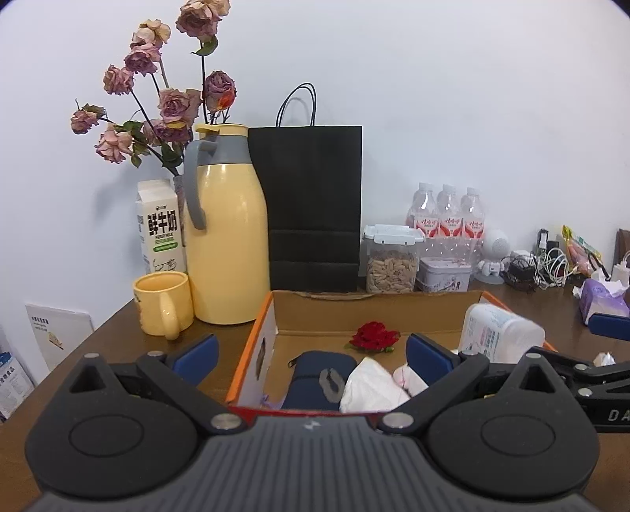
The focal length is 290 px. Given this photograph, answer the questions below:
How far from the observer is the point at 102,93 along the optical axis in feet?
1.81

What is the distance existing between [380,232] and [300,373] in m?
0.35

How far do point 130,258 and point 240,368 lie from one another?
2.076 ft

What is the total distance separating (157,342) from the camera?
0.39 metres

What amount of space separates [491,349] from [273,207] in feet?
1.46

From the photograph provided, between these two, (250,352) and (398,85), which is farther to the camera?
(398,85)

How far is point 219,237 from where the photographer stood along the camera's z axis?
0.41 meters

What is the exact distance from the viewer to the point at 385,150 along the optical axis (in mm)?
613

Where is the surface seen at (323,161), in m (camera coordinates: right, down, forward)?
(0.019, -0.187, 0.518)

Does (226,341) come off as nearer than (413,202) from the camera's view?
Yes

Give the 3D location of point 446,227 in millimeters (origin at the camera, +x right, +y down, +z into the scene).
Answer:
(299, -80, 611)

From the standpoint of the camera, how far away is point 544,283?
0.59 m

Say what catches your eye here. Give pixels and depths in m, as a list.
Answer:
- open cardboard box [257, 347]: 0.292 m
- navy pouch [311, 376]: 0.274 m
- yellow thermos [226, 244]: 0.418 m
- white plastic bottle [498, 335]: 0.212 m

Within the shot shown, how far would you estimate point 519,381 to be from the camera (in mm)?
67

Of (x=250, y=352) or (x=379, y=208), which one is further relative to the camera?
(x=379, y=208)

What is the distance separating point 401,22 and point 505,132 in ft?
1.25

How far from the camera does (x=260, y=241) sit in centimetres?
45.7

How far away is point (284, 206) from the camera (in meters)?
0.55
